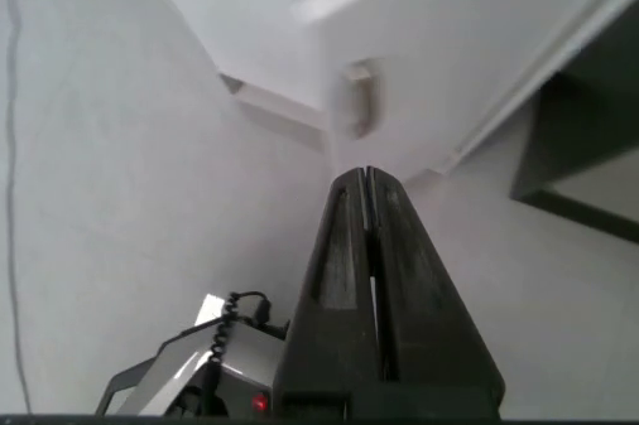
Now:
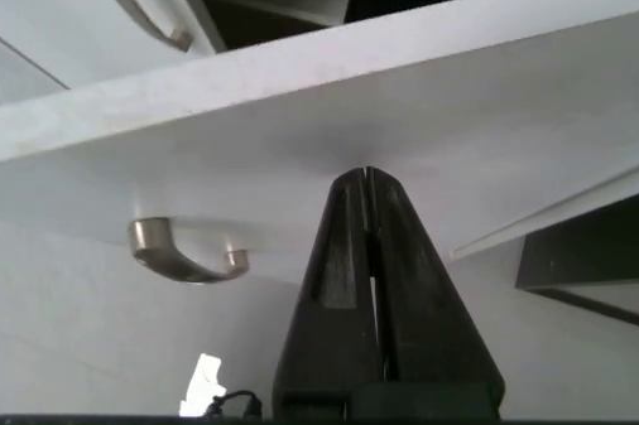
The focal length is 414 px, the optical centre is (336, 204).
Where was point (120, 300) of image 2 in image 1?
[158, 196]
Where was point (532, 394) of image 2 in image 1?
[515, 290]
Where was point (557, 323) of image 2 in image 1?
[542, 232]
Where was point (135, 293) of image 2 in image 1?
[171, 190]
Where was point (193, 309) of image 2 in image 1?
[223, 206]
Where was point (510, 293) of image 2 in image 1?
[505, 205]
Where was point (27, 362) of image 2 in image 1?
[76, 245]
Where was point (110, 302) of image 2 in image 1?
[149, 196]
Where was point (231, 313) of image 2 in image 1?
[256, 210]
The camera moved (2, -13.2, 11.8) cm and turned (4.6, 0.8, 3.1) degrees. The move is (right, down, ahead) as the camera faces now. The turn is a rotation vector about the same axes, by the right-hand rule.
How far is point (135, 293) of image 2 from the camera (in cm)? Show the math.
In image 1: (171, 190)
Lens distortion: small
Without the rotation = (171, 190) rotated by (-4.6, -0.8, -3.1) degrees = (164, 232)
Parallax in y = 232 - 293 = -61 px
Pixels from centre = 232 - 204 = 28 px
Depth = (focal length * move down - pixels from centre * move ahead) / parallax = (414 * (-13.2) - 28 * 11.8) / (-61) = (-5464.8 - 330.4) / (-61) = -5795.2 / (-61) = 95.0 cm
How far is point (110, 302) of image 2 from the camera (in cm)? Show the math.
In image 1: (149, 196)
Lens distortion: small
Without the rotation = (149, 196) rotated by (-4.6, -0.8, -3.1) degrees = (142, 240)
Parallax in y = 240 - 302 = -62 px
Pixels from centre = 240 - 204 = 36 px
Depth = (focal length * move down - pixels from centre * move ahead) / parallax = (414 * (-13.2) - 36 * 11.8) / (-62) = (-5464.8 - 424.8) / (-62) = -5889.6 / (-62) = 95.0 cm
